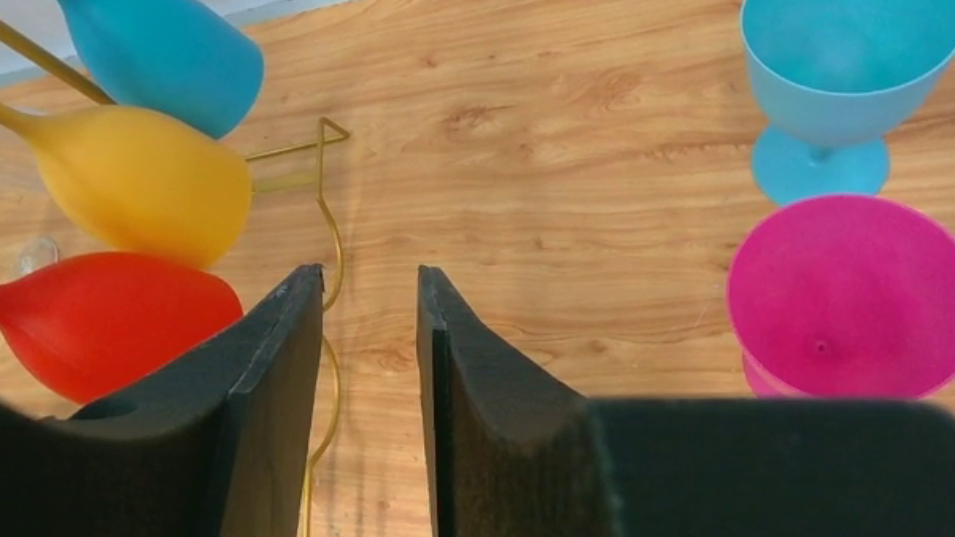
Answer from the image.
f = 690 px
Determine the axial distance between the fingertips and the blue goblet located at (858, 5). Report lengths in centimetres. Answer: 20.3 cm
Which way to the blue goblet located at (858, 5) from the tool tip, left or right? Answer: right
